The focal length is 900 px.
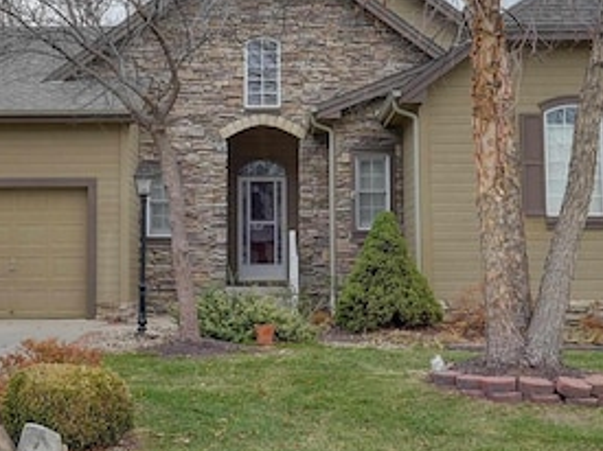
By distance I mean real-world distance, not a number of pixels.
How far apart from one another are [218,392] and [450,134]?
691 cm

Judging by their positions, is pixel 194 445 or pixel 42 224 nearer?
pixel 194 445

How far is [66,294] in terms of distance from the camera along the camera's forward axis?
14.9 meters

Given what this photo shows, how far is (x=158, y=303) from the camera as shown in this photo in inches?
629

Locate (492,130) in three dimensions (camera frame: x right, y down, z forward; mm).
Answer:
(1874, -948, 8900)

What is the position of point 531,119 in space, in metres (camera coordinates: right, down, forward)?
(3.57, -1.67, 14.08)

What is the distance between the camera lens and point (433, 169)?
1387cm

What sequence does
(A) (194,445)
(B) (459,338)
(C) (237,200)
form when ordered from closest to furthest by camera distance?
(A) (194,445)
(B) (459,338)
(C) (237,200)

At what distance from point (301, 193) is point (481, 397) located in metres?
8.55

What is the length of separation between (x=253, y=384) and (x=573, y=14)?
7857mm

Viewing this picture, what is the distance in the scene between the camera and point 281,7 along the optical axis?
47.4ft

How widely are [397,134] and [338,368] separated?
23.1 ft

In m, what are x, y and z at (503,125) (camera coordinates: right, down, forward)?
(1.98, -0.99, 8.89)

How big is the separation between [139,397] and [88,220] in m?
7.25

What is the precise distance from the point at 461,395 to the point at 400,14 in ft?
32.7

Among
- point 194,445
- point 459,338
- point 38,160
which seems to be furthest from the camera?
point 38,160

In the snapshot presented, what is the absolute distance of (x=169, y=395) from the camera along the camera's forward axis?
828 centimetres

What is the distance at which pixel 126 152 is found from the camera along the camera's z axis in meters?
15.1

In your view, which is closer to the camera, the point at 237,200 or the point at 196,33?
the point at 196,33

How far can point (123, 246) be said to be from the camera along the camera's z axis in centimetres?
1489

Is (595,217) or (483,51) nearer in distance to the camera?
(483,51)

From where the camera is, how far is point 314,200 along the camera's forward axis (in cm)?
1646

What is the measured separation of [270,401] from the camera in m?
8.15
